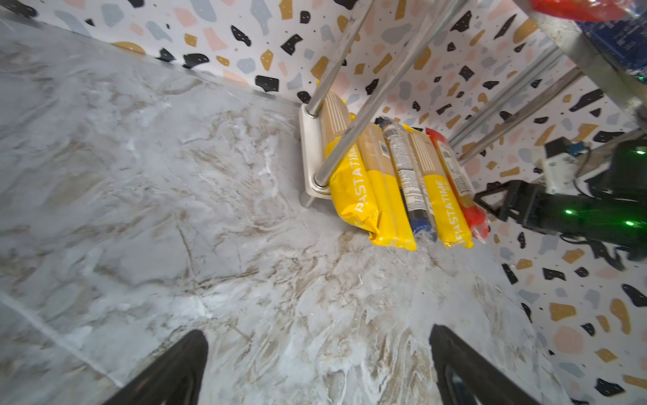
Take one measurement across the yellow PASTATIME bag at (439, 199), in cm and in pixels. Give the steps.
True size ≈ 28.9 cm
Edges: (409, 127), (458, 244)
Apparent size = √((458 - 409)² + (244 - 127)²) = 127 px
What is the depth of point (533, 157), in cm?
63.6
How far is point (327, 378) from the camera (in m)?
0.306
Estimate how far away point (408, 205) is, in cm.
41.2
